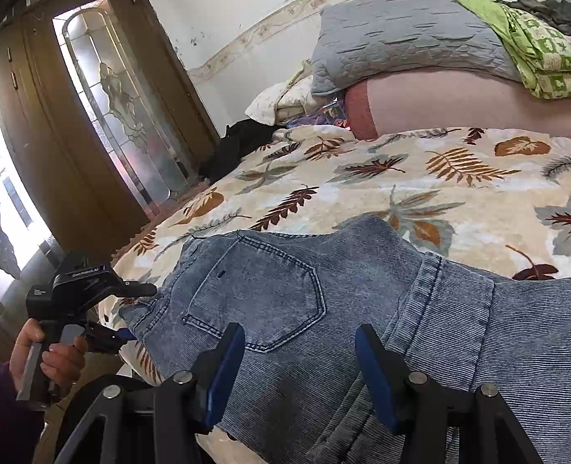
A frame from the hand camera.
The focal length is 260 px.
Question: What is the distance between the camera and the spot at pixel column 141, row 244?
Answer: Roughly 602 millimeters.

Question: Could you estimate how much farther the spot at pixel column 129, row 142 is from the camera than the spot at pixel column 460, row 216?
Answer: Roughly 765 millimeters.

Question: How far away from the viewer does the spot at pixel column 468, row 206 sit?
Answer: Roughly 262 millimeters.

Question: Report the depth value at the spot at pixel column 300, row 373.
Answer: Roughly 168 millimeters.

